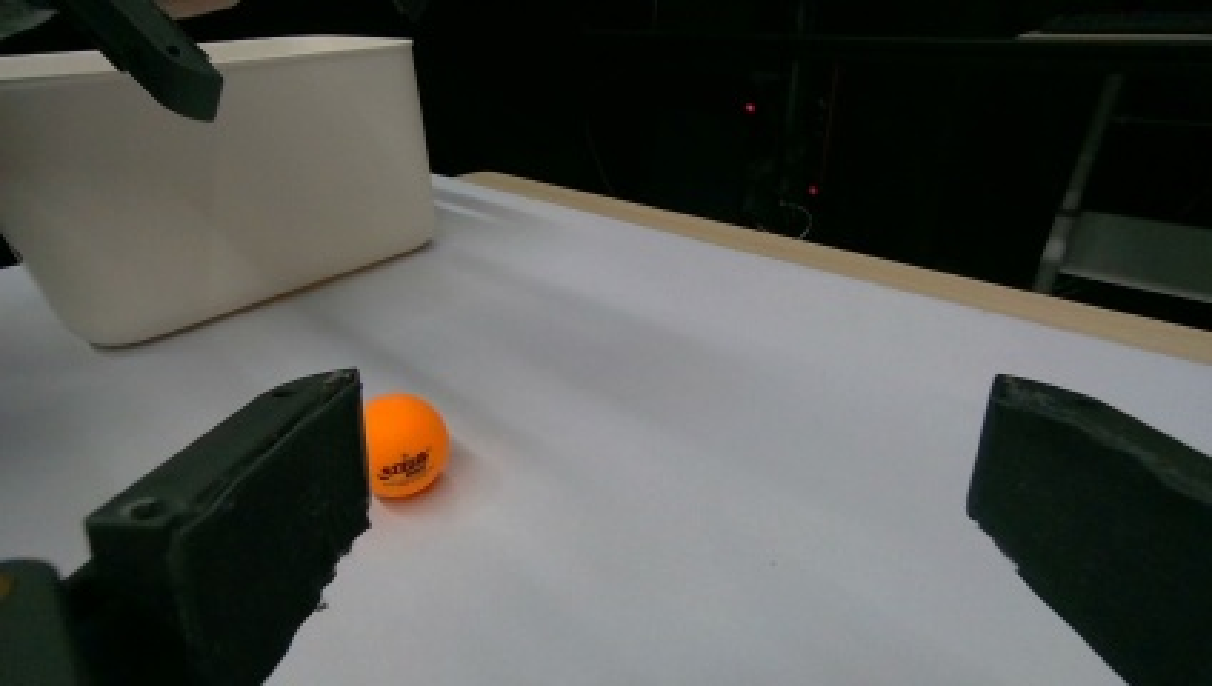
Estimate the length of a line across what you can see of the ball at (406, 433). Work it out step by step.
Actual size ≈ 3.8 cm
Edge pixels: (404, 395), (411, 495)
Size in the image = √((411 − 404)² + (495 − 395)²) = 100 px
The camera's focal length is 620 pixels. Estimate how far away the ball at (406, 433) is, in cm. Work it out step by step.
Distance from the camera = focal length × actual size / size in the image = 620 × 3.8 / 100 = 23.6 cm
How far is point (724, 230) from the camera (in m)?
0.556
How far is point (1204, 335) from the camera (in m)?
0.367
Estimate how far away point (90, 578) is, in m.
0.053
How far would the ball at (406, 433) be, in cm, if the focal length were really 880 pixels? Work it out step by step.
Distance from the camera = focal length × actual size / size in the image = 880 × 3.8 / 100 = 33.4 cm
